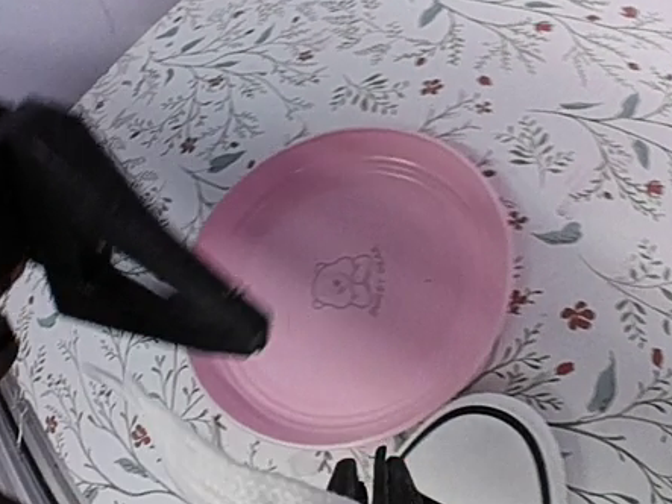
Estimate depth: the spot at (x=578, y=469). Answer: About 21.4 centimetres.
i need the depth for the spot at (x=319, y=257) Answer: About 31.6 centimetres.
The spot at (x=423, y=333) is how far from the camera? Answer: About 27.1 centimetres.
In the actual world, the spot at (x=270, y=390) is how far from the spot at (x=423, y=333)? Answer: About 9.2 centimetres.
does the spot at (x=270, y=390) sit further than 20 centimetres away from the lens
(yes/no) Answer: Yes.
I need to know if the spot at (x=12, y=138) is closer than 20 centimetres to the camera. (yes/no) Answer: Yes.
